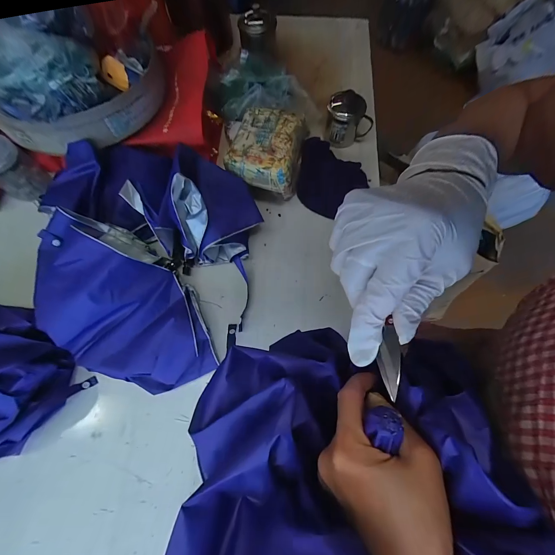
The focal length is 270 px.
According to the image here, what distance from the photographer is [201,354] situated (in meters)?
0.45

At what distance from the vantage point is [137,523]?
393 mm

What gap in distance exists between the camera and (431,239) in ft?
0.46

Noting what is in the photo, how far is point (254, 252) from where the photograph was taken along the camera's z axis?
53.9 centimetres

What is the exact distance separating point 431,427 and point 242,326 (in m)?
0.35

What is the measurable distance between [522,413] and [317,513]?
0.14 m

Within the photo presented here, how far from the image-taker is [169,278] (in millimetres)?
472

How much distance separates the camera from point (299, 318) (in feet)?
1.63

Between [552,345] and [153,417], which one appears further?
[153,417]

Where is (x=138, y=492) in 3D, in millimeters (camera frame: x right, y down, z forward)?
(-211, 327, 406)

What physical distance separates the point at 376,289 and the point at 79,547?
0.56 meters

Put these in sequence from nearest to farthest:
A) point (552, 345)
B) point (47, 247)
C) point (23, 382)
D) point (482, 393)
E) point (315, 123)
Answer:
point (552, 345), point (482, 393), point (23, 382), point (47, 247), point (315, 123)

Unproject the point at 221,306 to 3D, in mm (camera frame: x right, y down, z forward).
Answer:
(-104, 54, 500)

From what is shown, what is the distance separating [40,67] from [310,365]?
0.57 metres

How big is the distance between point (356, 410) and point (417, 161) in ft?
0.62

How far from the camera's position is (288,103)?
598mm

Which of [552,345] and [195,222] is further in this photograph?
[195,222]

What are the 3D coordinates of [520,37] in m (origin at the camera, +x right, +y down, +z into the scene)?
(1.161, -1.147, 1.275)

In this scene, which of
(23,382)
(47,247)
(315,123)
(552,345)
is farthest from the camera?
(315,123)

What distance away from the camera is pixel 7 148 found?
517 mm

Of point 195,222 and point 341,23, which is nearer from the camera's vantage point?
point 195,222

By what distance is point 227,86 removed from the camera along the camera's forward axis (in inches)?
23.63

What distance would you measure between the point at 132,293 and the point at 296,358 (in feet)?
1.08
